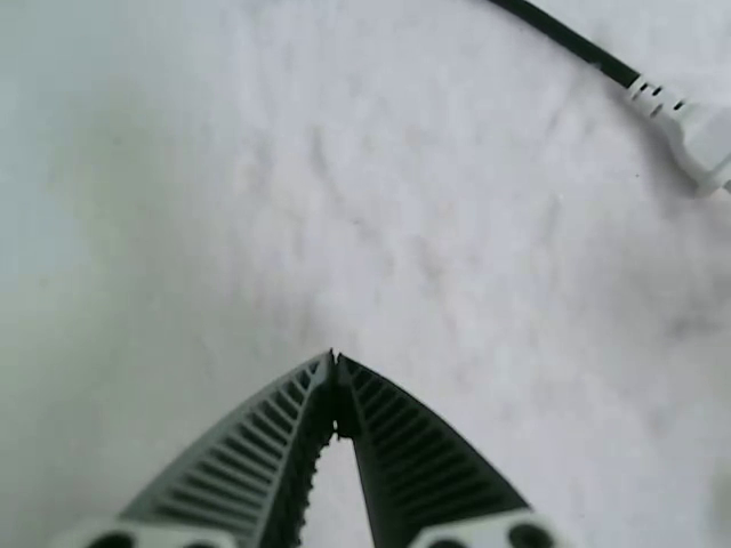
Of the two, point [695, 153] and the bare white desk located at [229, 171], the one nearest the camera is point [695, 153].
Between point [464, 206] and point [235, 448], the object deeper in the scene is point [464, 206].
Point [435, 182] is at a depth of 164 millimetres.
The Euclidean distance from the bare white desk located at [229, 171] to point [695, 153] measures 142 millimetres.
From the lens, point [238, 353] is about 171 millimetres away.
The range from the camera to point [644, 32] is 157 millimetres.
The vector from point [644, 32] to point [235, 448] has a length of 163 millimetres.
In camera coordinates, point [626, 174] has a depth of 154 millimetres.
